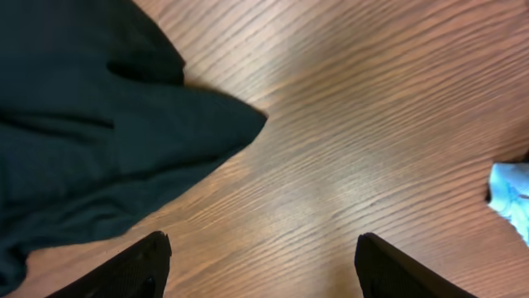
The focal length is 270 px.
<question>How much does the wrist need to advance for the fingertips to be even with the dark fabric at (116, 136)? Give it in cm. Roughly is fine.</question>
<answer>21 centimeters.</answer>
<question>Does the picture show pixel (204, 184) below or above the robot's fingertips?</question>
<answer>Above.</answer>
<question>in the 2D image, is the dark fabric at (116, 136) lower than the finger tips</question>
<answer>No.</answer>
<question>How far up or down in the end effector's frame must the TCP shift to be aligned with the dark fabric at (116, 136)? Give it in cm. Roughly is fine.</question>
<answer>Down: 5 centimeters.</answer>
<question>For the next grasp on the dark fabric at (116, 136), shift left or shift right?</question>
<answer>Left.</answer>
